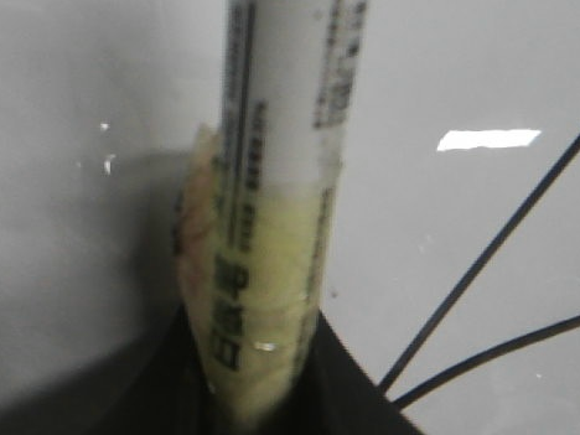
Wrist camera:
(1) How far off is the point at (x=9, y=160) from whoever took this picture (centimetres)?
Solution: 10.0 centimetres
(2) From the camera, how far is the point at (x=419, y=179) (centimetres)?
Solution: 13.5 centimetres
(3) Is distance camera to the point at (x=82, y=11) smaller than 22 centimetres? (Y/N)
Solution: Y
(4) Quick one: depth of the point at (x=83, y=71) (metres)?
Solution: 0.101 metres
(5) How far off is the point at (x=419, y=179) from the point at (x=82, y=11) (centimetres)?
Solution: 7.7 centimetres
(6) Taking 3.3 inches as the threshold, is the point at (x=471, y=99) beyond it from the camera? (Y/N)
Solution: Y
